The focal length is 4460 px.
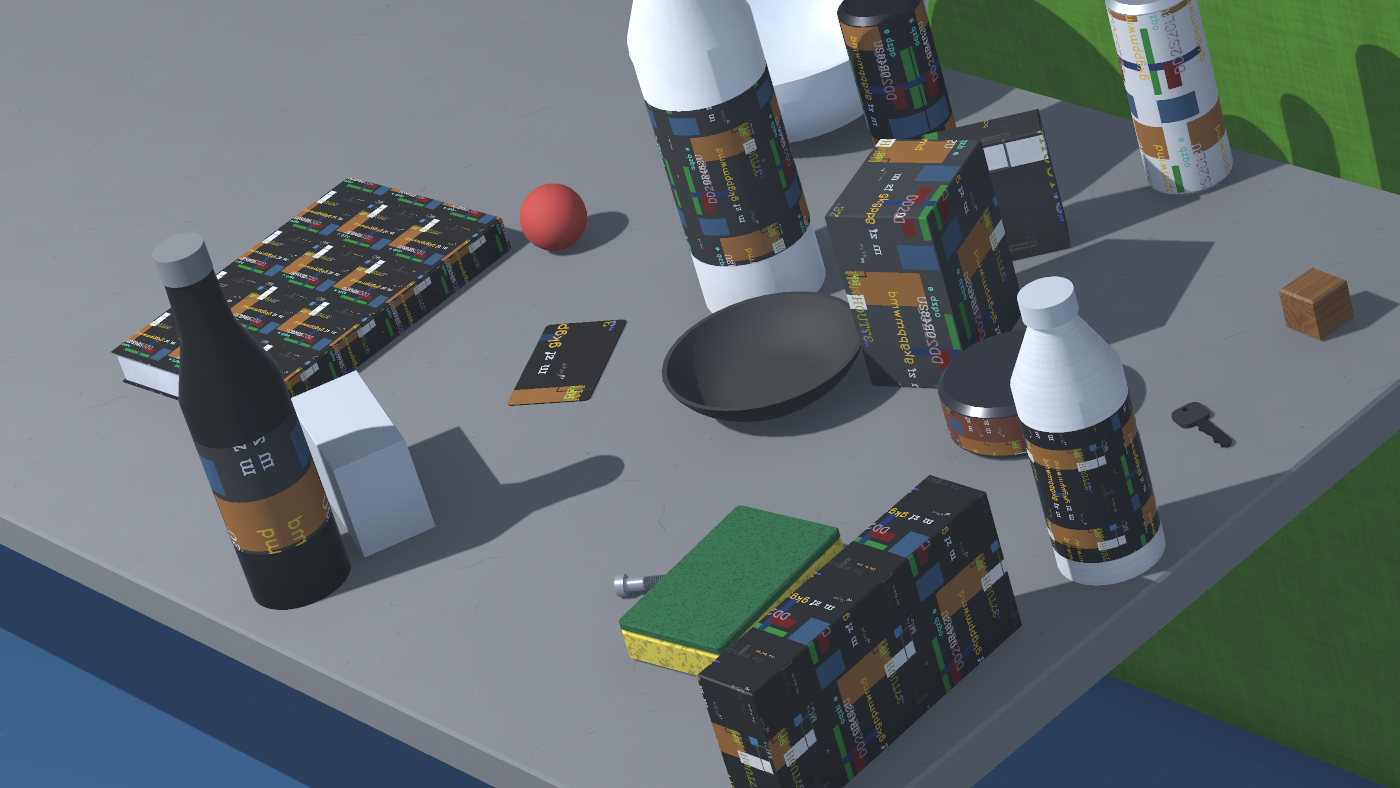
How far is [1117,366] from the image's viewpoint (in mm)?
2336

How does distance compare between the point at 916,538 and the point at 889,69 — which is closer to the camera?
the point at 916,538

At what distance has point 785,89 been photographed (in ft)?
9.158

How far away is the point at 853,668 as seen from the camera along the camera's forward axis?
228.1cm

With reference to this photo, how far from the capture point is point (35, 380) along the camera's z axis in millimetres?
2868

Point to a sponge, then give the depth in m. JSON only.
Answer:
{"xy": [725, 587], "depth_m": 2.426}

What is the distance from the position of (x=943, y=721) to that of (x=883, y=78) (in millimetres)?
537

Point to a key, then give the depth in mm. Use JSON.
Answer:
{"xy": [1200, 419], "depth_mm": 2487}

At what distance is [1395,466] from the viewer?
2938 millimetres

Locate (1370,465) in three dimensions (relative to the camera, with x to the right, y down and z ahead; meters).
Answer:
(0.444, 0.047, 2.957)

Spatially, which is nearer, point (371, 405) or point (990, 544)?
point (990, 544)

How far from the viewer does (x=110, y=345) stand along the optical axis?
113.43 inches

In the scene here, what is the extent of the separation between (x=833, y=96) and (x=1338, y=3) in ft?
1.051

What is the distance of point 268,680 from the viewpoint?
3.622m

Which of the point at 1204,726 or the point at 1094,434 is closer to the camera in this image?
the point at 1094,434

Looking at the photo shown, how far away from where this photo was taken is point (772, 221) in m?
2.670

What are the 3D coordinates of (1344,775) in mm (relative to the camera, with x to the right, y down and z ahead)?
(458, 271, 3172)

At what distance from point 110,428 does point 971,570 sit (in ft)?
2.269

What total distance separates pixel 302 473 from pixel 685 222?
304 millimetres
